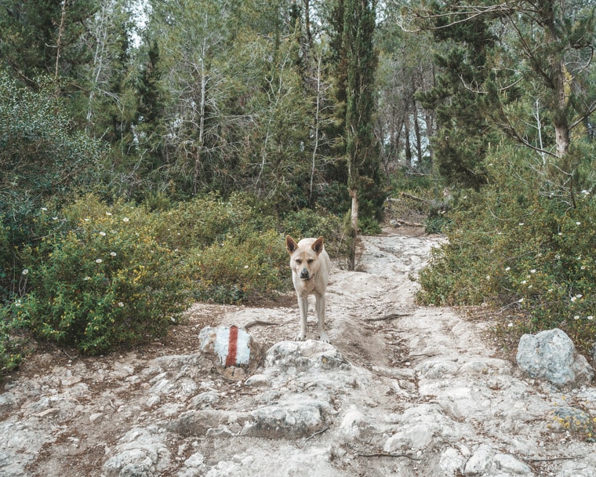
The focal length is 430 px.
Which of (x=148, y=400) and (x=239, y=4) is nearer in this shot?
(x=148, y=400)

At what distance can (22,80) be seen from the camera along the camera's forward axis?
1355cm

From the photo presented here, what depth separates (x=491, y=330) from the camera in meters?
5.04

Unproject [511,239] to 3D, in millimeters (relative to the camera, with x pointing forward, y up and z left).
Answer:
(6035, -16, -2991)

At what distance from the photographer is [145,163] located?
16.0m

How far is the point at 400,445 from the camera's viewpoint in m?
3.21

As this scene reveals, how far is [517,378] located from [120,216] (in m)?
5.76

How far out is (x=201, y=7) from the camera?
1649 cm

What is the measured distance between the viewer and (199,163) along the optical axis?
16.1 metres

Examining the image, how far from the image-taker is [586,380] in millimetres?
3844

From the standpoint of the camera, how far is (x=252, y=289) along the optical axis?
8323mm

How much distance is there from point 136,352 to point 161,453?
1925 millimetres

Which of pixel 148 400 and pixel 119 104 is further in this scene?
pixel 119 104

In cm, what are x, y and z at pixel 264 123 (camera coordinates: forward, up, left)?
(1639, 435, 126)

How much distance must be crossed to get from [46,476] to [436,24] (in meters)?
11.2

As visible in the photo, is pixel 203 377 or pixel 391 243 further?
pixel 391 243

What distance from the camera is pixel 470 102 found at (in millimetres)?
11910

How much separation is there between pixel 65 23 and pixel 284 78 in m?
7.50

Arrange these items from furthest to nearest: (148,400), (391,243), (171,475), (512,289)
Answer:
(391,243)
(512,289)
(148,400)
(171,475)

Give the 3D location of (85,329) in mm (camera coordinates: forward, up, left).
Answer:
(4291, -900, 2090)

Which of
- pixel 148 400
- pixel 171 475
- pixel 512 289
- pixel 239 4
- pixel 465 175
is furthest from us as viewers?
pixel 239 4

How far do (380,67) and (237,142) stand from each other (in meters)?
13.1

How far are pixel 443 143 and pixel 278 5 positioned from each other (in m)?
16.0
